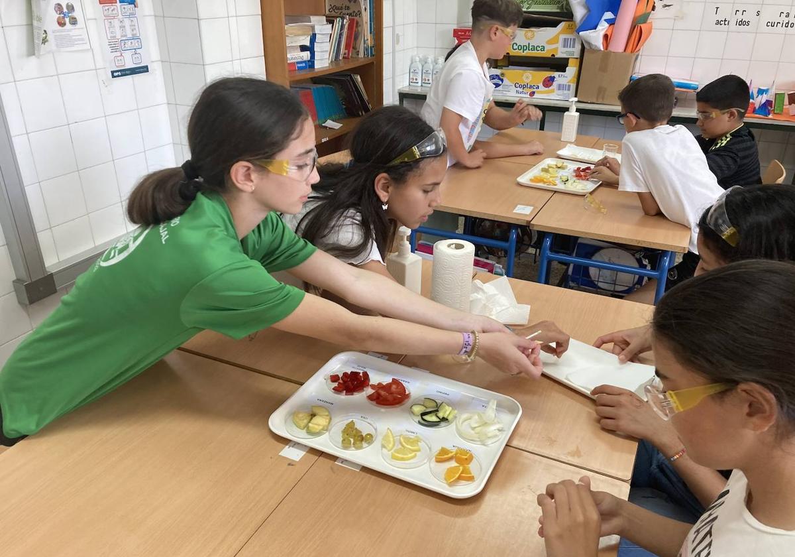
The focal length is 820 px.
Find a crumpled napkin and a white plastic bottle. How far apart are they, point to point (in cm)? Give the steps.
Crumpled napkin: pixel (497, 302), depth ≈ 212.2 cm
White plastic bottle: pixel (405, 263), depth ≈ 213.2 cm
Offset in the image plane ≈ 25.8 cm
Depth offset = 213.2 - 212.2 = 1.0 cm
Distance = sqrt(offset in the image plane^2 + depth offset^2) = sqrt(25.8^2 + 1.0^2) = 25.8 cm
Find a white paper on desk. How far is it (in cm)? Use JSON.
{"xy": [596, 370], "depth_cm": 187.8}
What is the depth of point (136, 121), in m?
3.115
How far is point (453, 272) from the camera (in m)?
2.007
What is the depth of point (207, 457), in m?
1.630
